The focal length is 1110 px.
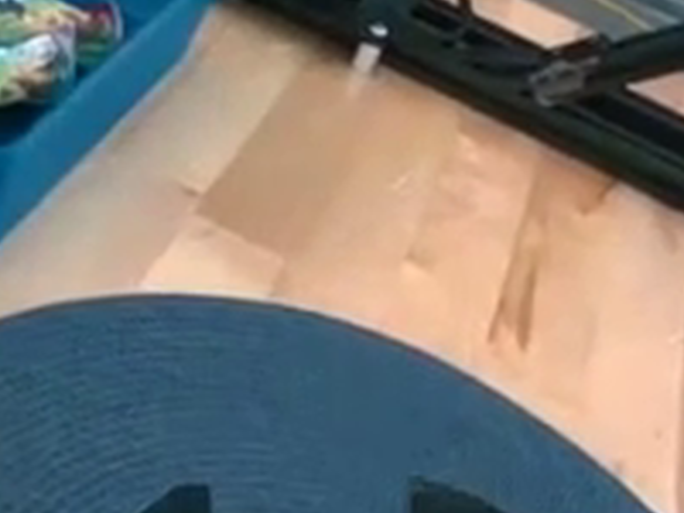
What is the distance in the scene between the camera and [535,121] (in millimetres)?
660

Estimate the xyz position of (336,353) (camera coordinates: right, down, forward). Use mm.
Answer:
(-4, 40, 458)

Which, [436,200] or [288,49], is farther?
[288,49]

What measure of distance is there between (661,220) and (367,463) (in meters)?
0.301

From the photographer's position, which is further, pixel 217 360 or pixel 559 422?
pixel 559 422

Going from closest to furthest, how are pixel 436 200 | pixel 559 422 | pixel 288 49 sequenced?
1. pixel 559 422
2. pixel 436 200
3. pixel 288 49

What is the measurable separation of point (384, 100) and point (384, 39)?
0.127 feet

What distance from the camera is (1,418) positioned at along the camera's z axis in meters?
0.367

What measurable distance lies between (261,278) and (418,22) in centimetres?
25.8

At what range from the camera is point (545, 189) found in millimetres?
627

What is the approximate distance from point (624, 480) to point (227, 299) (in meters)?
0.180

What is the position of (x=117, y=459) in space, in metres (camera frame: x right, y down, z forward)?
(-0.078, 0.070, 0.374)

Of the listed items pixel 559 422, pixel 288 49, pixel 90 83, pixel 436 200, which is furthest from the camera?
pixel 288 49

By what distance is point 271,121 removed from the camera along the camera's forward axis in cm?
57.7

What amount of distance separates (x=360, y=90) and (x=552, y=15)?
0.234 meters

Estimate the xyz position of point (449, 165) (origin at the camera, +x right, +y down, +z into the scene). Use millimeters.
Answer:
(54, -47, 608)

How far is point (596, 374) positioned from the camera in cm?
52.2

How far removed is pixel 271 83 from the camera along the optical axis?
0.603 metres

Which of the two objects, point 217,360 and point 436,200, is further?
point 436,200

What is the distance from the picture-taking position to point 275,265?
1.606 feet

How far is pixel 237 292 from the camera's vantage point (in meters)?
0.467

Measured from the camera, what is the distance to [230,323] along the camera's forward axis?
44.8cm

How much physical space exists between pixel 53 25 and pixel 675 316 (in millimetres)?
338
